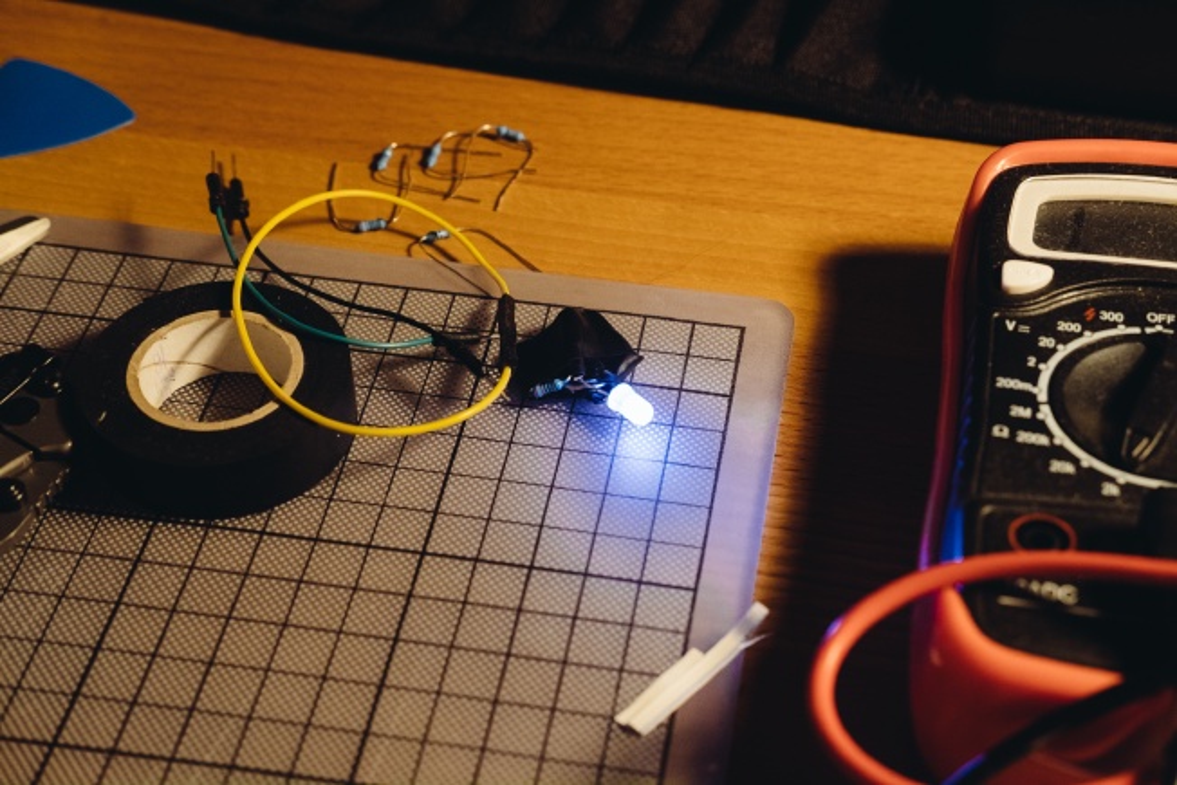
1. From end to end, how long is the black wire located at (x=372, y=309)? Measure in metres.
About 0.061 metres, I think.
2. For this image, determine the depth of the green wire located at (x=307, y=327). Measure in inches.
Depth: 15.5 inches.
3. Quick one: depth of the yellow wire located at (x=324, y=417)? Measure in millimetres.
The camera is 382 millimetres from the yellow wire located at (x=324, y=417).
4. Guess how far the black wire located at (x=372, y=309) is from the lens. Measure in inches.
It's about 16.6 inches away.
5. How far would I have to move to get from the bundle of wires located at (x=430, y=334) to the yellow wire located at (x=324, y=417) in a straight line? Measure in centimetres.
About 4.2 centimetres apart.
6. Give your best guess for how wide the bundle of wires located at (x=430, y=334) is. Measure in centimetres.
roughly 5.2 centimetres
